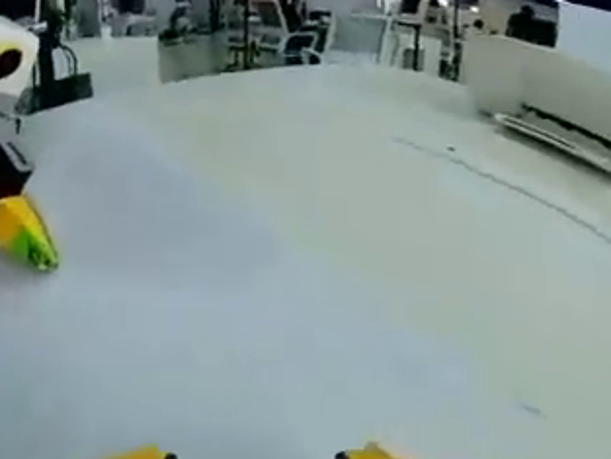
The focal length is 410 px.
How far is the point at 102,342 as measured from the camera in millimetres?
165

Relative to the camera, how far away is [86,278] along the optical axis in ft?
0.667

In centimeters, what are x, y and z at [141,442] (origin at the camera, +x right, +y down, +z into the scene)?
(-5.8, 7.6, 12.5)

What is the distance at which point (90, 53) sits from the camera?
1789 millimetres

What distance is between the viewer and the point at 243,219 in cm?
27.1

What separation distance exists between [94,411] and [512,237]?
292 millimetres

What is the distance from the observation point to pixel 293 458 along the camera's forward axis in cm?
12.8

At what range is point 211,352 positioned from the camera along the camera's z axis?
0.168m

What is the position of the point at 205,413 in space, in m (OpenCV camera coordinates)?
(-0.037, 0.069, 0.141)

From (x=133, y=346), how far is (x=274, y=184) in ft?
0.610

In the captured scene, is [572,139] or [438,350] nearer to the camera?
[438,350]

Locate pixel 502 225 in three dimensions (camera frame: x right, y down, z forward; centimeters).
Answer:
(15.6, -0.6, 30.0)

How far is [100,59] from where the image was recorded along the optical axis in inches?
68.94

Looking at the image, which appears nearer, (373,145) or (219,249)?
(219,249)

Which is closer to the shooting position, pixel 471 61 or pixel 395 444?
pixel 395 444

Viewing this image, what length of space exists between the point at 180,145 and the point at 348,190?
0.180 m

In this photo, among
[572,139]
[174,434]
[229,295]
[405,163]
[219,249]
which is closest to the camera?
[174,434]

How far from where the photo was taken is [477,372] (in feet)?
0.557

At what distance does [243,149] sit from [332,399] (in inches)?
11.29

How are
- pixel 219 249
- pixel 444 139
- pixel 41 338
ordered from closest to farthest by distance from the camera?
1. pixel 41 338
2. pixel 219 249
3. pixel 444 139

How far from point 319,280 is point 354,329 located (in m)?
0.040

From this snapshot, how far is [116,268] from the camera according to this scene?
21.3 cm

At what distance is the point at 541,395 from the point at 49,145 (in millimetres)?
495
